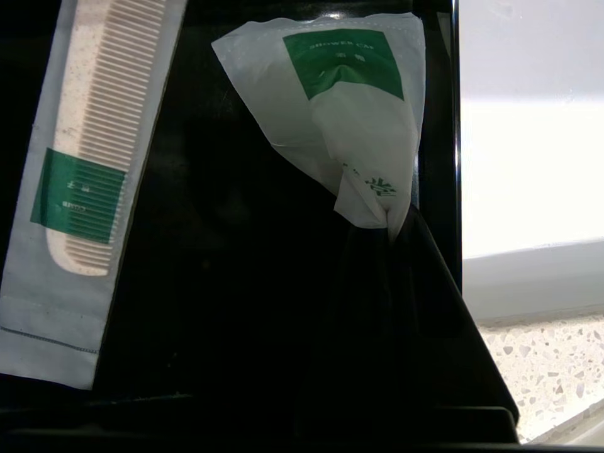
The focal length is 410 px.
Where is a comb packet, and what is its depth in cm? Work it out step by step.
Pixel: (80, 183)
Endpoints: (23, 170), (136, 197)
Apparent size = sqrt((136 - 23)**2 + (197 - 170)**2) = 116 px
Physical size ~ 4.0 cm
Depth = focal length * physical size / apparent size = 410 * 4.0 / 116 = 14.1 cm
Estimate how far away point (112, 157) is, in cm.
14.8
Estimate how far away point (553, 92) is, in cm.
31.6
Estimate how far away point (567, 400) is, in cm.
18.5
